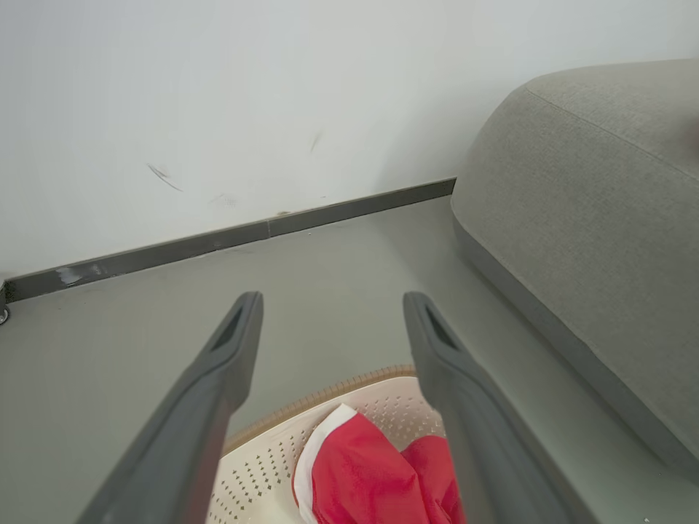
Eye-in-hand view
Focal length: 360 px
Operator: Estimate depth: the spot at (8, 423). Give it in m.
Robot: 0.455 m.
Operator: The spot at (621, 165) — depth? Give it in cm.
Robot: 40.0 cm.
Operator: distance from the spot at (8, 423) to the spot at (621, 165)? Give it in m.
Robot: 0.861 m.
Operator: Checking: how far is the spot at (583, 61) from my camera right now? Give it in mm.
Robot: 787 mm.
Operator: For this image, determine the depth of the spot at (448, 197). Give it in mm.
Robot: 916 mm.
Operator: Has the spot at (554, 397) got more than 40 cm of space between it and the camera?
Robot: Yes.
